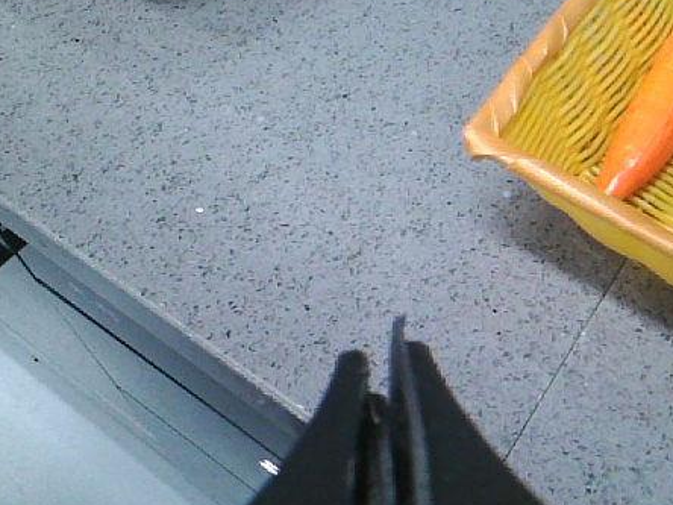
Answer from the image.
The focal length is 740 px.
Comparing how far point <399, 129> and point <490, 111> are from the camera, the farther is point <399, 129>.
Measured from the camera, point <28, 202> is 36.7 cm away.
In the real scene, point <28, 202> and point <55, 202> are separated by 1.3 cm, point to point.
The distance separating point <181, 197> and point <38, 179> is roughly 7.2 cm.
